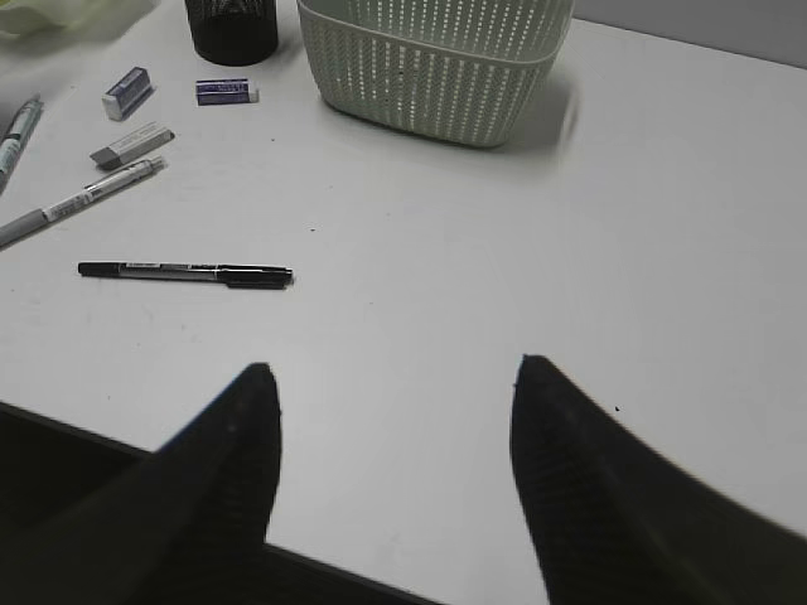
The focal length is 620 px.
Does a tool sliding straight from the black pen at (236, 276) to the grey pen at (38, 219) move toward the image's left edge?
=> Yes
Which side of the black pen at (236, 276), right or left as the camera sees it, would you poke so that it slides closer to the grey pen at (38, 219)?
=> Right
